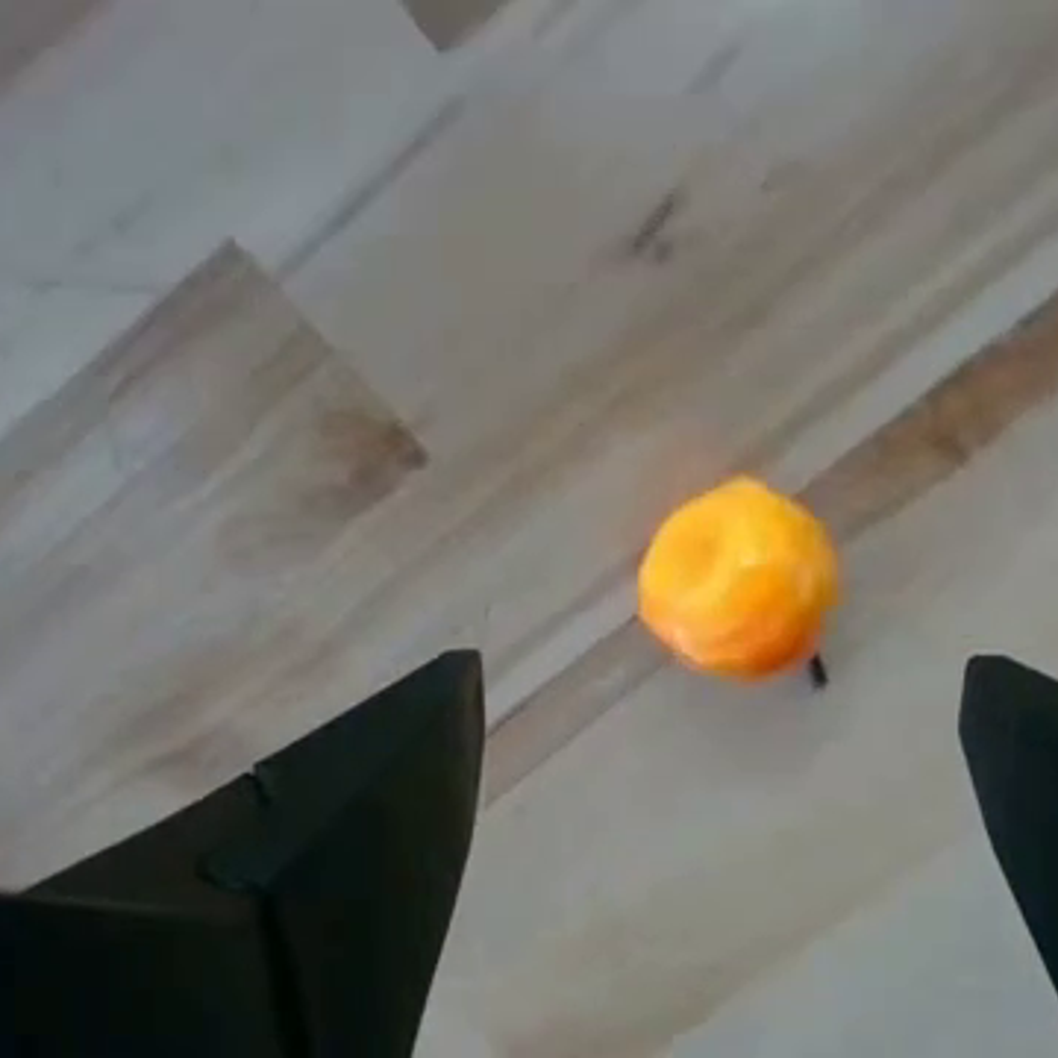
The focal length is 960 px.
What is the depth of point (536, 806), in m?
0.186
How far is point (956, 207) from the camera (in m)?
0.153
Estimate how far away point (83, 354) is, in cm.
13.8
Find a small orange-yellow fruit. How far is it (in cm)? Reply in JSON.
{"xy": [739, 556], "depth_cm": 14.4}
